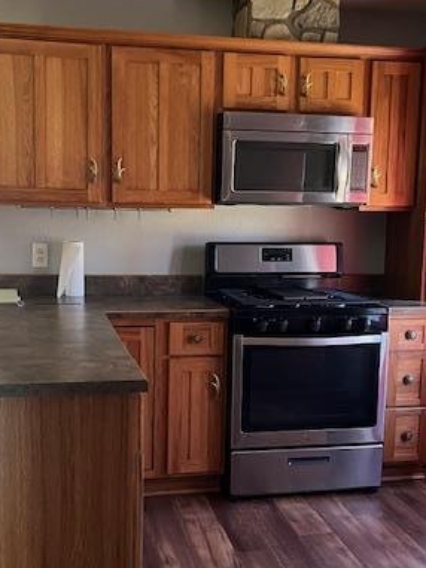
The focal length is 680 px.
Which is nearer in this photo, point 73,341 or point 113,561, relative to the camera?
point 113,561

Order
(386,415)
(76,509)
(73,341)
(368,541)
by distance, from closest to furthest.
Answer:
(76,509), (73,341), (368,541), (386,415)

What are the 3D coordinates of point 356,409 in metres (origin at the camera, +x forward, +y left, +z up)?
(3.36, -0.70, -0.62)

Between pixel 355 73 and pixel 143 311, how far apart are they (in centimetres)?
161

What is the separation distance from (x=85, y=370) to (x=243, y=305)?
4.58 ft

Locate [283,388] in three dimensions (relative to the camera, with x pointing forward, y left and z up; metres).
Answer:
(3.25, -0.34, -0.50)

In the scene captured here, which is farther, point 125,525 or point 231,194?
point 231,194

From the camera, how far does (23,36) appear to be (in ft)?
10.2

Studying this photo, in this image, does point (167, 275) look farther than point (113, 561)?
Yes

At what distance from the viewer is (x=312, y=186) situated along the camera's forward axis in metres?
3.42

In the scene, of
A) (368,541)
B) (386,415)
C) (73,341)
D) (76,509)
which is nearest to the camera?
(76,509)

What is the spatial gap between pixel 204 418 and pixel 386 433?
0.95 meters

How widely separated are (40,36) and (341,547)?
2595mm

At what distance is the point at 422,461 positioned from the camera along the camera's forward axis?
355 cm

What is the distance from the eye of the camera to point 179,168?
3325 millimetres

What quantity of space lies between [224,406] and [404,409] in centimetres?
95

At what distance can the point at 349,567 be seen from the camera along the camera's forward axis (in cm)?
265

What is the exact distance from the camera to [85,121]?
322 cm

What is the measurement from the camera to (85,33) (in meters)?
3.14

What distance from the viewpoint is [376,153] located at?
355 centimetres

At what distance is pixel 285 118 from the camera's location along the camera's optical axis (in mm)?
3323

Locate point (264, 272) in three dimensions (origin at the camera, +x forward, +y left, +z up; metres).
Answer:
(3.72, -0.28, 0.06)

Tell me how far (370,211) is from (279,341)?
1110 mm
